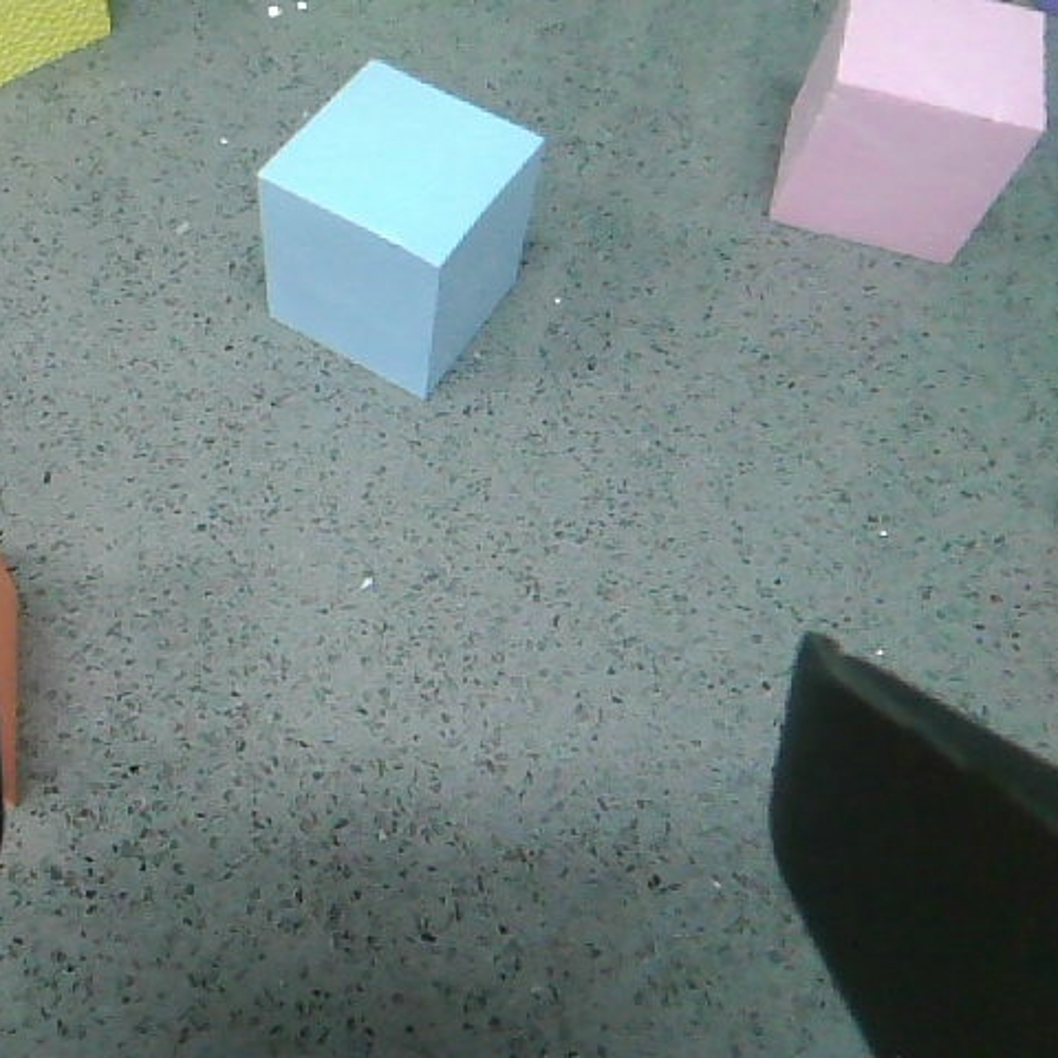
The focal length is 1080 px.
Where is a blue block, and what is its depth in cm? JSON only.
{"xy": [397, 199], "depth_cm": 29.6}
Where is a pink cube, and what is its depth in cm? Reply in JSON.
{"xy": [922, 104], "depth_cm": 32.7}
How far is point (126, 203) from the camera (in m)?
0.373
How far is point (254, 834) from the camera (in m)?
0.265
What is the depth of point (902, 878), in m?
0.081
